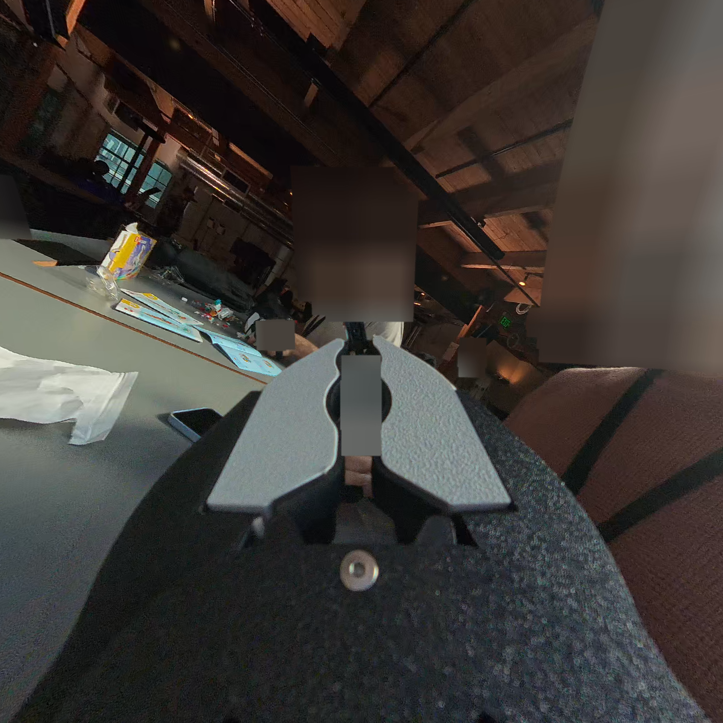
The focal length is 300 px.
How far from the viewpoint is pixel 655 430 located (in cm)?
26.0

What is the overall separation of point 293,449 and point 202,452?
0.022m

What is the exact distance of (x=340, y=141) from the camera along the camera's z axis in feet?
14.727

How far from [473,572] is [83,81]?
293.16 inches

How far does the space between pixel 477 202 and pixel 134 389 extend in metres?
4.888

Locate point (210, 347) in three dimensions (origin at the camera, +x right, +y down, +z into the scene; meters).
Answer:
(-0.365, -0.034, 0.733)

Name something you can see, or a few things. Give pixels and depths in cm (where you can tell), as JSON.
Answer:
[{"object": "clear plastic bag", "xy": [102, 282]}, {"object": "yellow lego box", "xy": [127, 250], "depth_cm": 80.0}, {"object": "grey tabletop", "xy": [78, 489], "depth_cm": 22.3}, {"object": "crumpled white paper bag", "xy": [66, 395], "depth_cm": 27.6}, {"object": "dark phone", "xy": [196, 420], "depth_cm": 38.1}]

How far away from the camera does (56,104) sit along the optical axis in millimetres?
4232

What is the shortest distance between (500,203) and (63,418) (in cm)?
467.1

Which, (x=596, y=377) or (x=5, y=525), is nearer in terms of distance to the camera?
(x=5, y=525)

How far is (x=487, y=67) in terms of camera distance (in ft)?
8.456

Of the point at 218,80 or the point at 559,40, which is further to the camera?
the point at 218,80

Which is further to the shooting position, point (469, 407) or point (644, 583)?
point (644, 583)

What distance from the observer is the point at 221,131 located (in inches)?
163.39

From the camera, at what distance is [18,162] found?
2.882 meters

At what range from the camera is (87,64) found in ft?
14.916

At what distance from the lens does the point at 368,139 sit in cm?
421.1

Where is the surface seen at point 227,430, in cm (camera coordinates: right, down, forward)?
(-3.6, 1.9, 8.1)
